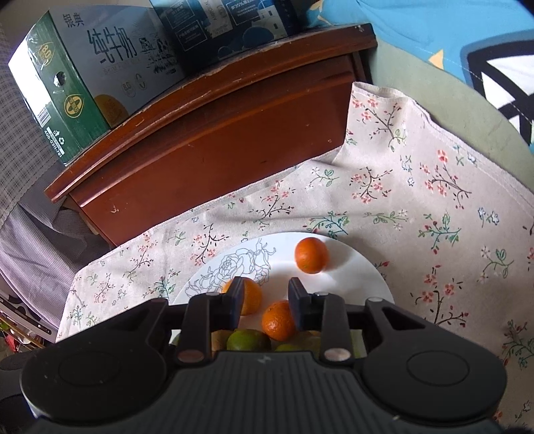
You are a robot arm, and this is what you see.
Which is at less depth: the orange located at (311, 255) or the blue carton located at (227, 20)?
orange
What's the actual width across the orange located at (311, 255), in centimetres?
2.8
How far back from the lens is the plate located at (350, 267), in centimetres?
18.9
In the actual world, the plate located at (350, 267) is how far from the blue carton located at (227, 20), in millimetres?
443
